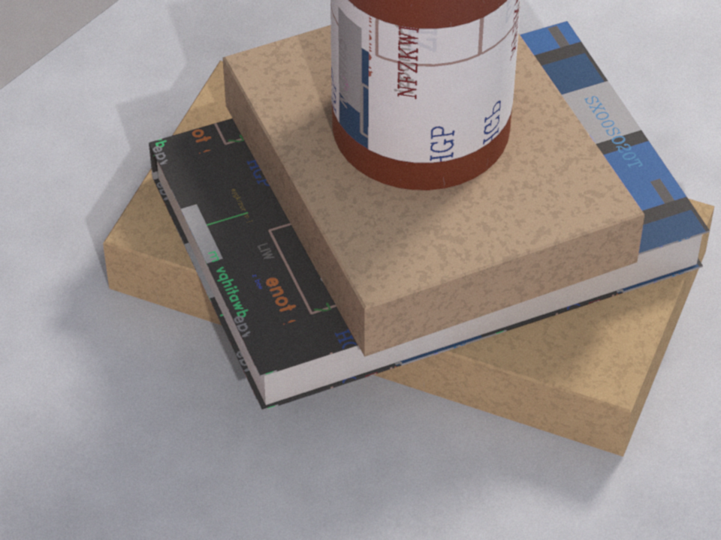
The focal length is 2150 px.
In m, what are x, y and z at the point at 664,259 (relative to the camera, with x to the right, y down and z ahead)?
(0.114, -0.004, 0.809)

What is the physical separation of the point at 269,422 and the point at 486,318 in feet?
0.300

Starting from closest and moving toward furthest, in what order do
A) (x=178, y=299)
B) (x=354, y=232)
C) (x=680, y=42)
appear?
(x=354, y=232) → (x=178, y=299) → (x=680, y=42)

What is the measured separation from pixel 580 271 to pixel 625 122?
0.279ft

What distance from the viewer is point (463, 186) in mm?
780

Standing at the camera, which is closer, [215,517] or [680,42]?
[215,517]

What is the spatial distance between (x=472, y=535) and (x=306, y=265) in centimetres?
11.6

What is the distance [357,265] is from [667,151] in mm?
199

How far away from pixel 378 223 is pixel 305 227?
0.032 metres

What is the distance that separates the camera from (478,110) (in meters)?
0.755

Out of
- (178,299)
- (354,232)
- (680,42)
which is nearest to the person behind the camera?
(354,232)

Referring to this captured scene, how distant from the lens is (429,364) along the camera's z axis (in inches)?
31.65

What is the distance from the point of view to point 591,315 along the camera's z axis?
0.806m

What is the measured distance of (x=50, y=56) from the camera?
935 millimetres

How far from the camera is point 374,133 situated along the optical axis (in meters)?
0.763

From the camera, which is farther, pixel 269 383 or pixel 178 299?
pixel 178 299

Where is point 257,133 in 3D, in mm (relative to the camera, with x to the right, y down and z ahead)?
(-39, -52, 810)

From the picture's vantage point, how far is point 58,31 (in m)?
2.112

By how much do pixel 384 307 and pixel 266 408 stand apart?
63mm

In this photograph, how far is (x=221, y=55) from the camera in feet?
3.070

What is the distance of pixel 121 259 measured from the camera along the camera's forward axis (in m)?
0.832

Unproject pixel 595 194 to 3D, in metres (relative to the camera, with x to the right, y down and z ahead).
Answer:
(0.085, -0.027, 0.778)
